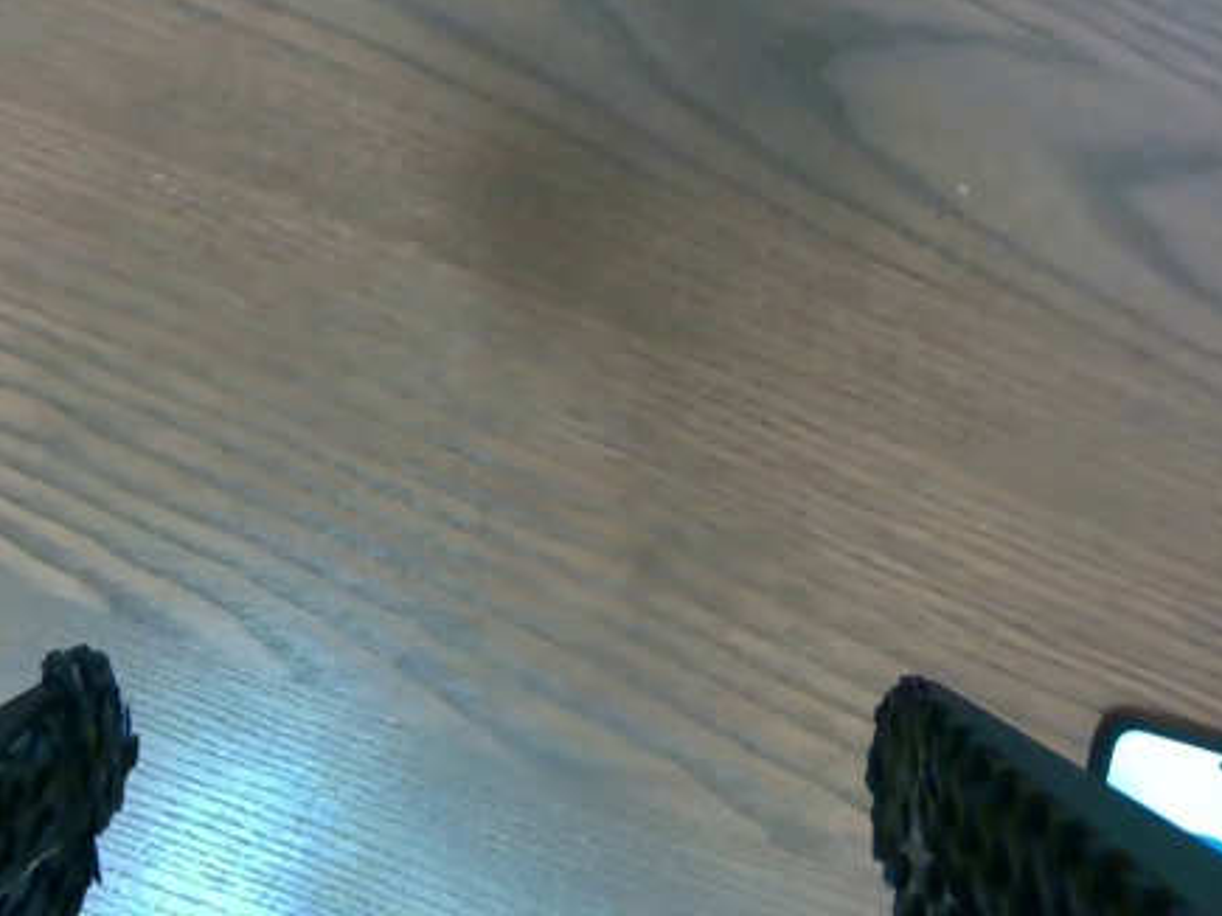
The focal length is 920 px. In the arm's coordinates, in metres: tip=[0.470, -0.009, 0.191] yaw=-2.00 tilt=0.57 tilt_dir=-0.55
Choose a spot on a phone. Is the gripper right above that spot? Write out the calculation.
Phone: pixel (1217, 790)
Spot straight below the gripper: (450, 587)
Gap right in the image ≈ 0.243 m
Gap up in the image ≈ -0.063 m
Image right, in the arm's axes = (cos(yaw), sin(yaw)) = (cos(-2.00), sin(-2.00)) = (-0.416, -0.909)
Image up, in the arm's axes = (-sin(yaw), cos(yaw)) = (0.909, -0.416)
Move = gap right × image right + gap up × image up = 0.243 × (-0.416, -0.909) + (-0.063) × (0.909, -0.416) = (-0.158, -0.195) m
Goal = tip + move = (0.470, -0.009) + (-0.158, -0.195) = (0.312, -0.204) m
Distance to move = √((-0.158)² + (-0.195)²) = 0.251 m
Lined up (within 0.02 m)? 0.251 ≥ 0.02, so no
